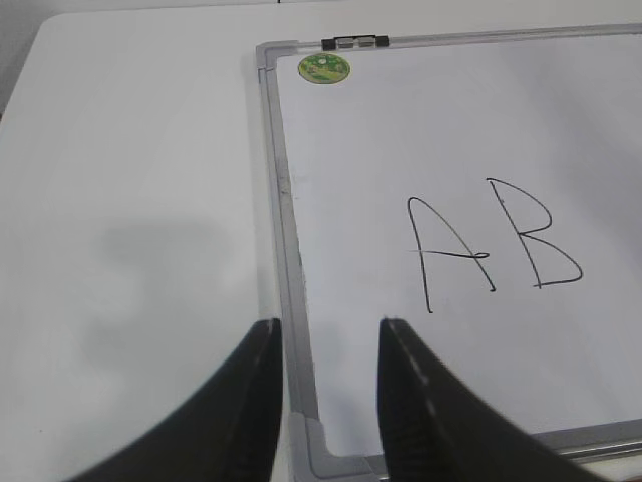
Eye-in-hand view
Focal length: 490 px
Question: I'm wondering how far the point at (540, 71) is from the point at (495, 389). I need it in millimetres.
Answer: 353

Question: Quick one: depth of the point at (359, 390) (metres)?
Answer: 0.311

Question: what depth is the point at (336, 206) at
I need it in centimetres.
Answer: 40.3

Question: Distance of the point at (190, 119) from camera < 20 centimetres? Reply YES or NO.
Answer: NO

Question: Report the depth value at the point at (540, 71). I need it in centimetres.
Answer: 51.8

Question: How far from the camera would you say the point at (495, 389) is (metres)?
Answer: 0.314

